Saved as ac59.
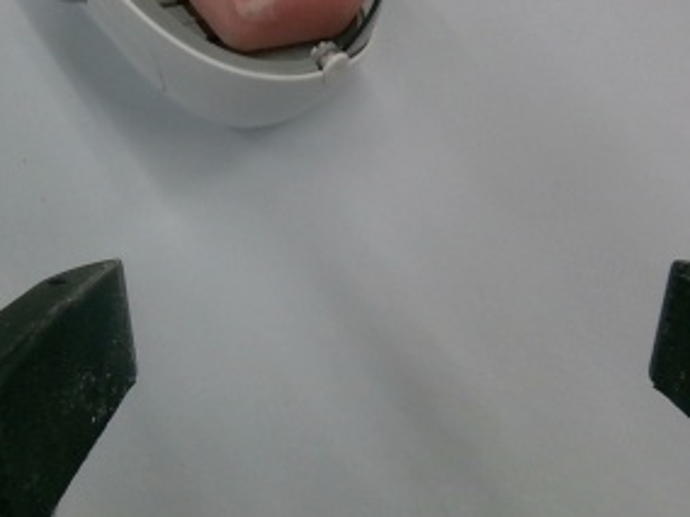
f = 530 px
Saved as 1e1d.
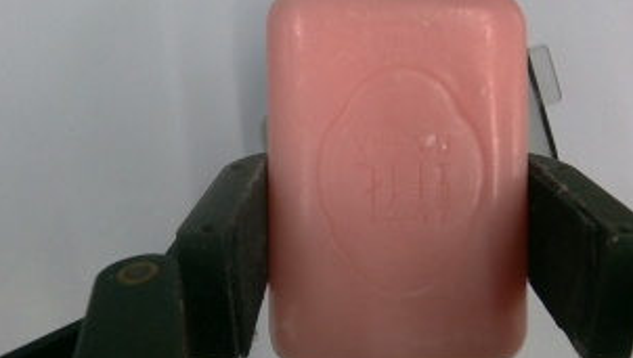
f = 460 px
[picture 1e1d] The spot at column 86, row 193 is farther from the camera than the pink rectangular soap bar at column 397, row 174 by 0.10 meters.
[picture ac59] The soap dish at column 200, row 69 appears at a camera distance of 0.14 meters.
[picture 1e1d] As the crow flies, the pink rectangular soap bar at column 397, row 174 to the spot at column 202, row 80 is 0.13 meters.
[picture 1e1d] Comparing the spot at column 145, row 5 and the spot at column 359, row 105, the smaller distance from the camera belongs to the spot at column 359, row 105.
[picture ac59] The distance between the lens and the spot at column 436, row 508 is 0.17 meters.
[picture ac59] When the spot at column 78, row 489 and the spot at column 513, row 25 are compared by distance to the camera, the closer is the spot at column 78, row 489.
